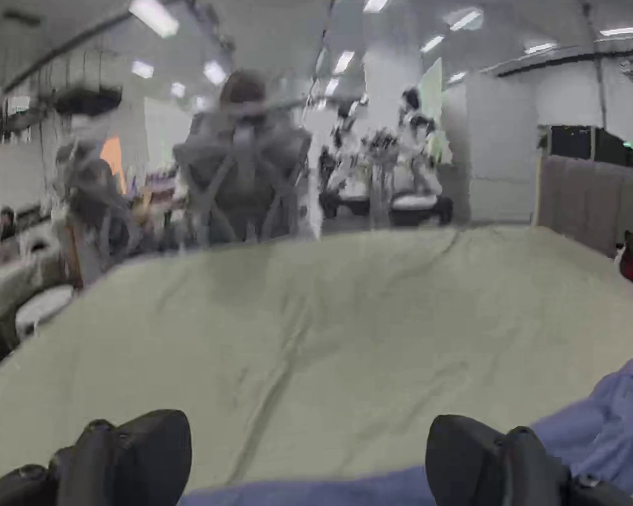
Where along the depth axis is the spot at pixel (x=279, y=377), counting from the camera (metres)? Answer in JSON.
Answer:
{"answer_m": 0.381}
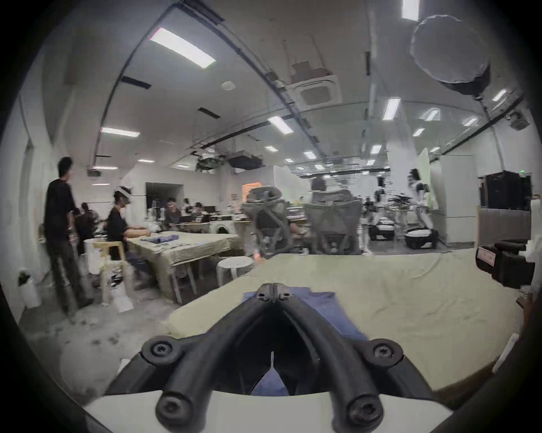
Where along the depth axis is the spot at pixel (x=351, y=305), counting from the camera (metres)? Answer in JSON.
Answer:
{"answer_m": 0.562}
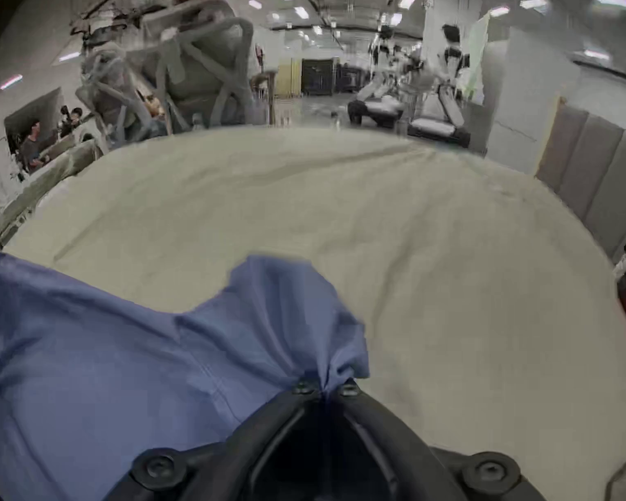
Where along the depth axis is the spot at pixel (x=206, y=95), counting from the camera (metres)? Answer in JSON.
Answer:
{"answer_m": 0.763}
